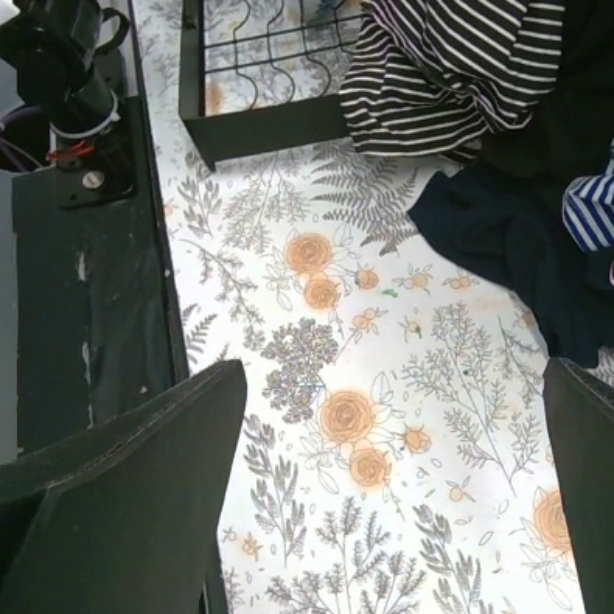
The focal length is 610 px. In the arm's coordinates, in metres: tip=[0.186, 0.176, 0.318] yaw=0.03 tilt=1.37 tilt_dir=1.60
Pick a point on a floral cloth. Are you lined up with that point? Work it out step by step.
Floral cloth: at (392, 529)
Going straight down, the gripper lands at: (405, 538)
Gap right in the picture ≈ -0.009 m
Gap up in the picture ≈ 0.006 m
Picture right, in the arm's axes = (cos(yaw), sin(yaw)) = (cos(0.03), sin(0.03)) = (1.000, 0.030)
Picture up, in the arm's axes = (-sin(yaw), cos(yaw)) = (-0.030, 1.000)
Move = gap right × picture right + gap up × picture up = -0.009 × (1.000, 0.030) + 0.006 × (-0.030, 1.000) = (-0.009, 0.006) m
Target = tip + move = (0.186, 0.176) + (-0.009, 0.006) = (0.177, 0.182) m
Distance to move = √((-0.009)² + 0.006²) = 0.011 m
Lined up (within 0.02 m)? 0.011 < 0.02, so yes
